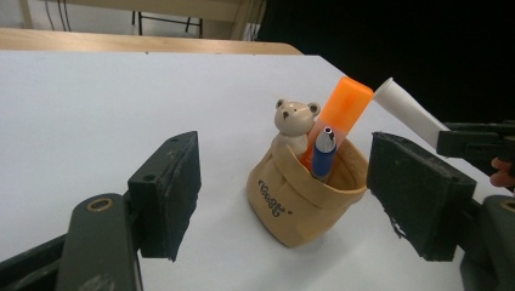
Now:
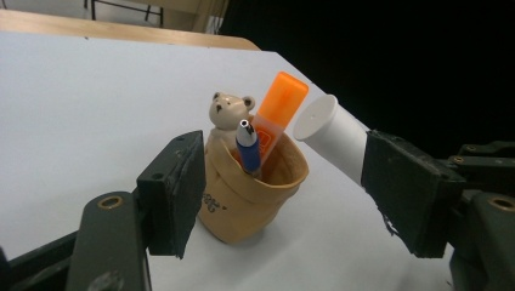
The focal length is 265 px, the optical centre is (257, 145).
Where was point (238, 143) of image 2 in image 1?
[317, 149]
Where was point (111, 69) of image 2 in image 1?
[169, 81]
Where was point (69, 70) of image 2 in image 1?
[135, 84]
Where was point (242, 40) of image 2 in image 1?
[284, 45]
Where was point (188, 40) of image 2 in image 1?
[234, 49]
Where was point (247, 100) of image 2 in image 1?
[312, 106]
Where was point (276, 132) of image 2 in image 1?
[338, 137]
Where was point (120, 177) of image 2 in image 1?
hidden
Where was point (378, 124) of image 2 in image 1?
hidden
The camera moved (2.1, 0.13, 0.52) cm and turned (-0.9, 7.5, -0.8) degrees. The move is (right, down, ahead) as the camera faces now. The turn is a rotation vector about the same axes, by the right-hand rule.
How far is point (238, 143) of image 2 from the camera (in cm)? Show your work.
Match in image 1: (317, 149)
Lens distortion: small
With the camera's turn undone = (317, 149) rotated by (0.9, -7.5, 0.8) degrees = (281, 145)
Shift in x = 281 − 238 = 43 px
Pixels from centre = 281 − 257 = 24 px
Depth = (focal length × move right − pixels from centre × move ahead) ÷ shift = (265 × 2.1 − 24 × 0.52) ÷ 43 = (556.5 − 12.48) ÷ 43 = 544.02 ÷ 43 = 12.7 cm
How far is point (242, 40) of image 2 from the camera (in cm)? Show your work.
Match in image 1: (284, 45)
Lens distortion: small
With the camera's turn undone = (284, 45) rotated by (0.9, -7.5, 0.8) degrees = (251, 41)
Shift in x = 251 − 242 = 9 px, too small to triangulate
Depth ≈ 65.7 cm
